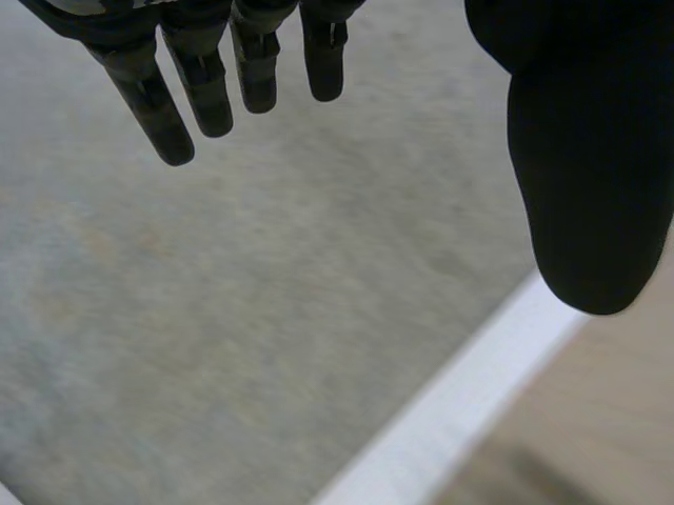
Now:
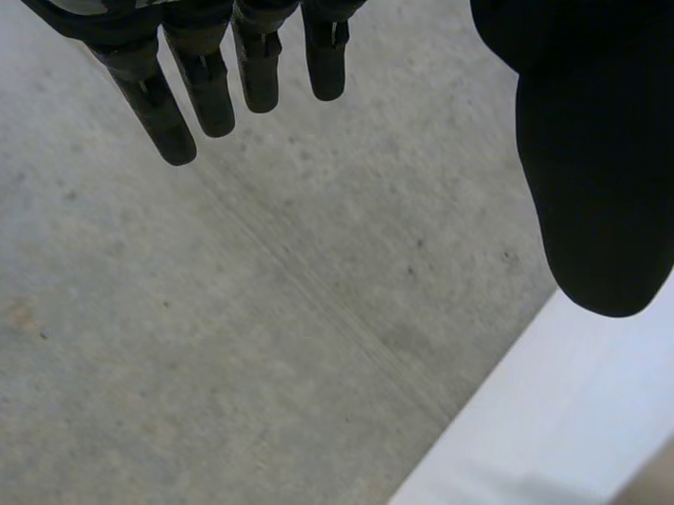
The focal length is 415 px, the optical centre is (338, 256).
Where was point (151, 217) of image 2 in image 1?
[243, 155]
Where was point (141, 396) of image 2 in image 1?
[246, 301]
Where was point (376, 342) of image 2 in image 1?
[426, 266]
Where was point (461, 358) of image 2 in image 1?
[494, 281]
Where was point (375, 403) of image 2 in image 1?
[423, 313]
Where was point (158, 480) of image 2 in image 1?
[262, 361]
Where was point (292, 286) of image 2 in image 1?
[360, 218]
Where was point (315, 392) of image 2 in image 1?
[377, 303]
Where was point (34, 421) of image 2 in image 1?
[170, 316]
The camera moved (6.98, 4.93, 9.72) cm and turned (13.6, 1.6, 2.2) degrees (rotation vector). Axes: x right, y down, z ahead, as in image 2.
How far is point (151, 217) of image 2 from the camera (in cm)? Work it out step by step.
Same point in image 1: (243, 155)
Lens distortion: small
Corrected for the turn = (243, 155) rotated by (-13.6, -1.6, -2.2) degrees = (232, 259)
Disparity in x = 232 - 151 = 81 px
Pixels from centre = 232 - 338 = -106 px
Depth = (focal length · move right - pixels from centre · move ahead) / disparity = (415 · 6.98 - (-106) · 9.72) / 81 = (2896.7 - (-1030.32)) / 81 = 3927.02 / 81 = 48.5 cm
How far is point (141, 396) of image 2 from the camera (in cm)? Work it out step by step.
Same point in image 1: (246, 301)
Lens distortion: small
Corrected for the turn = (246, 301) rotated by (-13.6, -1.6, -2.2) degrees = (232, 410)
Disparity in x = 232 - 141 = 91 px
Pixels from centre = 232 - 338 = -106 px
Depth = (focal length · move right - pixels from centre · move ahead) / disparity = (415 · 6.98 - (-106) · 9.72) / 91 = (2896.7 - (-1030.32)) / 91 = 3927.02 / 91 = 43.2 cm
